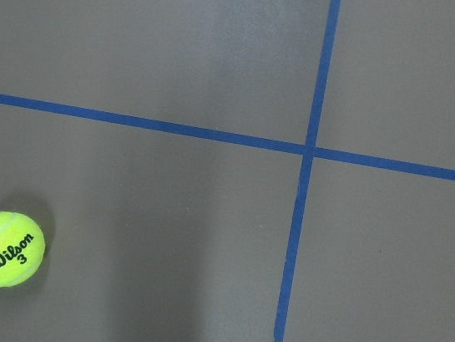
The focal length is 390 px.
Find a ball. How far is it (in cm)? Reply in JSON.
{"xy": [4, 245], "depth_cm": 33.5}
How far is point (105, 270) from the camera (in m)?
0.389
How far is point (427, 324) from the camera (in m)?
0.362
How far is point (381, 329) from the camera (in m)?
0.365
